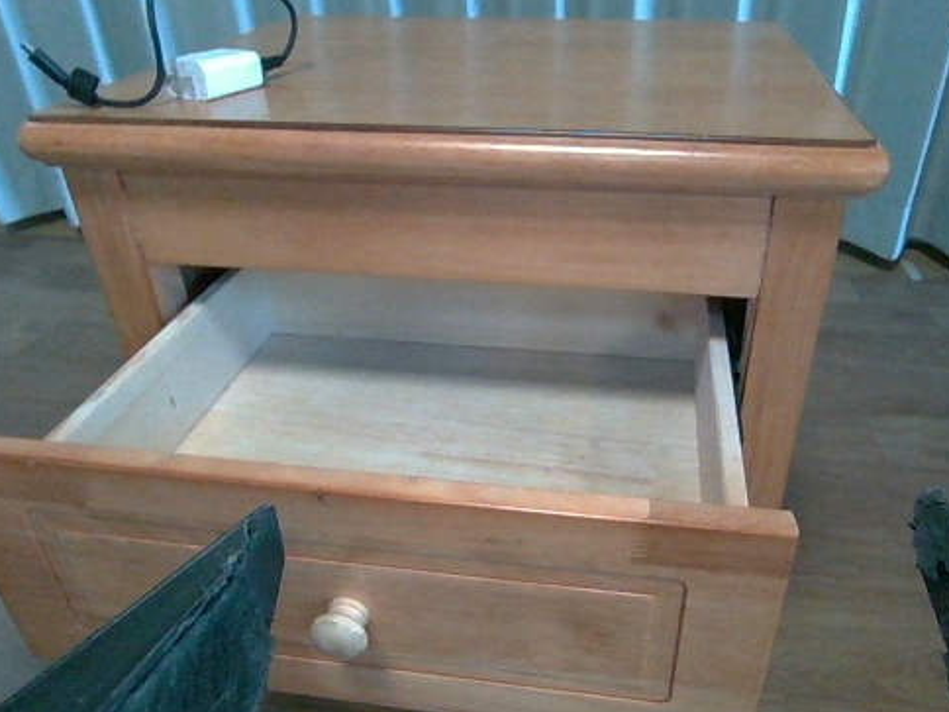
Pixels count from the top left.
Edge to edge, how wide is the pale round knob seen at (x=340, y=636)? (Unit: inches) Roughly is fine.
1 inch
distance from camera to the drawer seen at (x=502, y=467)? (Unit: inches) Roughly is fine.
19 inches
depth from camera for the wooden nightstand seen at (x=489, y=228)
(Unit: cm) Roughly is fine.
44 centimeters
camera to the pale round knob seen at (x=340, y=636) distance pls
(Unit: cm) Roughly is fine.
33 centimeters
